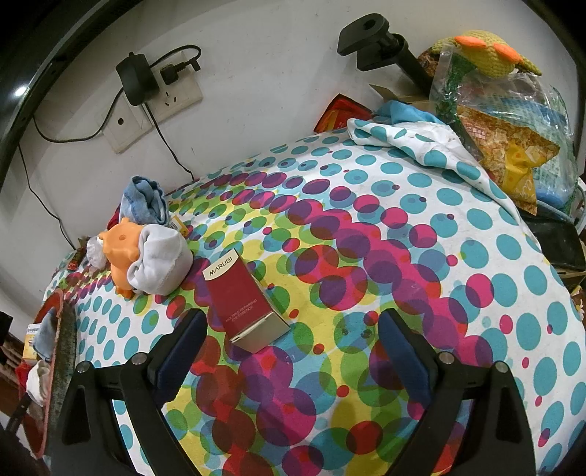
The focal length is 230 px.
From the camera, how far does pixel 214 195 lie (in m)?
0.278

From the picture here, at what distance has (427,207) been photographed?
0.159m

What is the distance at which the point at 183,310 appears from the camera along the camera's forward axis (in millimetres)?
168

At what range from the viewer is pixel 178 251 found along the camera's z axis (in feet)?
0.570

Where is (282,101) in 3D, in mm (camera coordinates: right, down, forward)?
(-13, -210, 273)

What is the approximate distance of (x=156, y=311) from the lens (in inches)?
6.98

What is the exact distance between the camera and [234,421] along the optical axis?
0.329 ft

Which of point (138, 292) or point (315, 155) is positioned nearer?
point (138, 292)

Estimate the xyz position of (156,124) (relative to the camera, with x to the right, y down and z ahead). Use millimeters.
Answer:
(-197, -181, 247)

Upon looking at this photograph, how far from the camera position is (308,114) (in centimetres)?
29.2

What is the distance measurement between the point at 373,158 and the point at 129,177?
1.236 ft

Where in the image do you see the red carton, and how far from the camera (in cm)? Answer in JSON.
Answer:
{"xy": [245, 304], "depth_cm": 11.9}

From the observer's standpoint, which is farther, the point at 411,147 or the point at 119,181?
the point at 119,181

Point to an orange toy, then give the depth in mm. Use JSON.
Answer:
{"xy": [123, 253], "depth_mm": 158}

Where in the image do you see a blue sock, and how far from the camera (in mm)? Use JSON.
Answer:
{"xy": [145, 200], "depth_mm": 184}

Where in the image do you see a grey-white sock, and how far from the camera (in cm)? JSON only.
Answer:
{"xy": [161, 264], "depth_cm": 16.5}

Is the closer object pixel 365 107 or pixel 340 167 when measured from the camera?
pixel 340 167

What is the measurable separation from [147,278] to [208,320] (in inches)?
2.57

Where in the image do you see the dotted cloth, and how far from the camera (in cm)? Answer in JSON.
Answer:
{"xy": [421, 256], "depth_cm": 13.4}

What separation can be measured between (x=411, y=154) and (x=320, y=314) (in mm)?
180

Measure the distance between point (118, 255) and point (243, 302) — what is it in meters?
0.135

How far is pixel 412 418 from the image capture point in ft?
0.249
